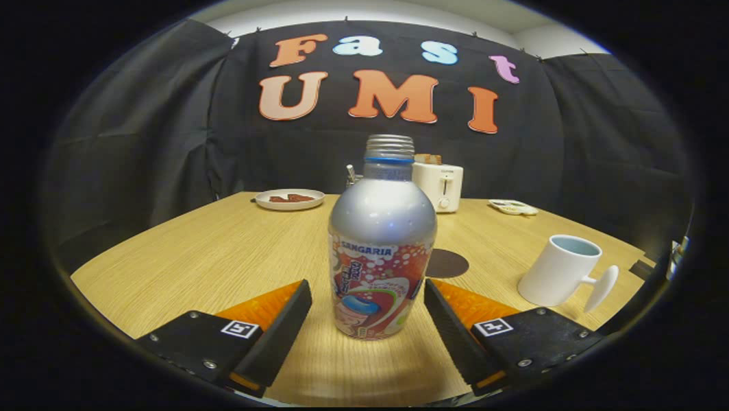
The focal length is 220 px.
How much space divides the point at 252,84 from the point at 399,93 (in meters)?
0.568

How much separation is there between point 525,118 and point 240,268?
102.7 cm

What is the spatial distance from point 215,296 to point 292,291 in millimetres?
126

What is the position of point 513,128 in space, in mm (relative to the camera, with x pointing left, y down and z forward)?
(-578, -340, 681)

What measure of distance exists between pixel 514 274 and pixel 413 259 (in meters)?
0.206

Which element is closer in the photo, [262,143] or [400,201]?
[400,201]

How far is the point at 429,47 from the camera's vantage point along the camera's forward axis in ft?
2.038

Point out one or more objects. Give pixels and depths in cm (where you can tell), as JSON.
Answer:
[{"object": "light wooden table", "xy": [190, 266], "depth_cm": 21.9}, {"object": "white toaster", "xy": [440, 185], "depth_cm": 51.6}, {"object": "dark round flat coaster", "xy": [449, 263], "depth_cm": 26.3}, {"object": "white ceramic cup", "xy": [560, 270]}, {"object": "white round plate", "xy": [290, 199]}]

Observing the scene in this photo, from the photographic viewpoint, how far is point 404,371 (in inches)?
4.28

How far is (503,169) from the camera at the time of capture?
0.730 meters

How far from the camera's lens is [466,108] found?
26.99 inches

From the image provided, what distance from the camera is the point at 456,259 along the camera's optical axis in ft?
0.899

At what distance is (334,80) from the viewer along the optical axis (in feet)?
2.235

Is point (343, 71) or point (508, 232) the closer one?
point (508, 232)

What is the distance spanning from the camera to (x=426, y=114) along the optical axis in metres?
0.705

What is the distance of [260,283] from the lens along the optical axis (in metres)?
0.209

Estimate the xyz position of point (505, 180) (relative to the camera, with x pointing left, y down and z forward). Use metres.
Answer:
(-0.545, -0.110, 0.743)

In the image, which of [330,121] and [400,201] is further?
[330,121]
